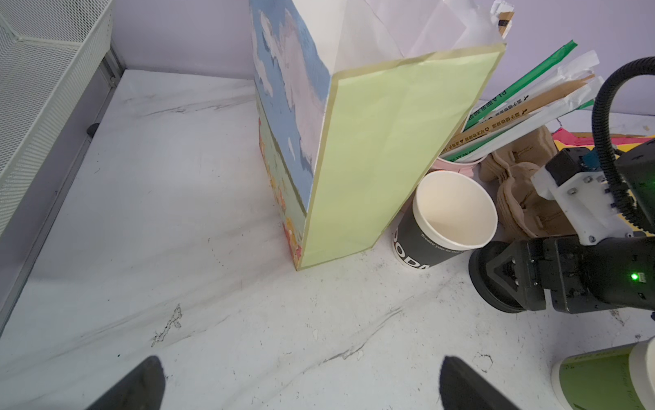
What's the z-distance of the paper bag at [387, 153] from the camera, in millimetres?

I'd say 201 mm.

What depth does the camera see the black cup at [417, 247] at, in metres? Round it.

Somewhere near 0.33 m.

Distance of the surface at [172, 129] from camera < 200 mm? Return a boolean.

false

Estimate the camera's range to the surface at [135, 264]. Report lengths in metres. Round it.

The camera is 0.33 m from the surface at [135, 264].

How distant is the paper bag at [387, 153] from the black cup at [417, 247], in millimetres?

I get 165 mm.

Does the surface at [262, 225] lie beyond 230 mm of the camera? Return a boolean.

true

